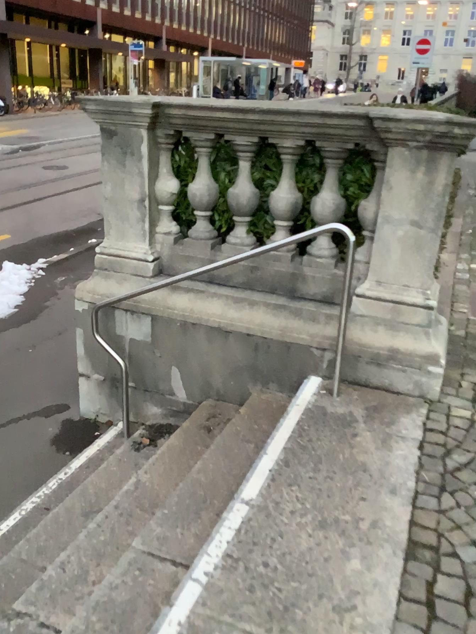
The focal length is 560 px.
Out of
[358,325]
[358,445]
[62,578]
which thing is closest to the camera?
[62,578]

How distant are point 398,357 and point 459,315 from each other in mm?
1199

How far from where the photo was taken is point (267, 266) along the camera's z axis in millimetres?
3398

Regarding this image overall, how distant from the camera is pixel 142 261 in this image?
358 centimetres

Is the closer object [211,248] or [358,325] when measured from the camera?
[358,325]

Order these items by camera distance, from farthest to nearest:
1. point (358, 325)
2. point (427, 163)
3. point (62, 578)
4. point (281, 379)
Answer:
1. point (281, 379)
2. point (358, 325)
3. point (427, 163)
4. point (62, 578)

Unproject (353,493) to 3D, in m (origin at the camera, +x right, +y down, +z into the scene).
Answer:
(0.46, 0.70, 2.26)

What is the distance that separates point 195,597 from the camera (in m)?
1.77

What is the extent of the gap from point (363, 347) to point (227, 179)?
1.31 metres

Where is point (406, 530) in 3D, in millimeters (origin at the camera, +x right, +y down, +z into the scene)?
(615, 782, 2083)

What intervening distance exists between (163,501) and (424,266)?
1780 millimetres

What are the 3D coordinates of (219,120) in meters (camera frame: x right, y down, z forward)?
(-0.10, -1.12, 3.18)

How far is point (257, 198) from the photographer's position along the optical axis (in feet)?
11.1

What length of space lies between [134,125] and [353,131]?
129 centimetres

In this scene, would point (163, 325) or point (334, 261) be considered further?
point (163, 325)

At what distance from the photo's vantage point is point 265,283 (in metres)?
3.40

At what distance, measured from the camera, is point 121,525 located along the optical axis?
96.2 inches

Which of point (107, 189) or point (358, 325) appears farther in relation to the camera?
point (107, 189)

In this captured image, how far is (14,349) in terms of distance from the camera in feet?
15.7

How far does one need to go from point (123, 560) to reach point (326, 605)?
80cm

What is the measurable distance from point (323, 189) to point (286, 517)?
183 centimetres

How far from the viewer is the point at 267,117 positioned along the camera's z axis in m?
3.07

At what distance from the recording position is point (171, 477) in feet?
8.83
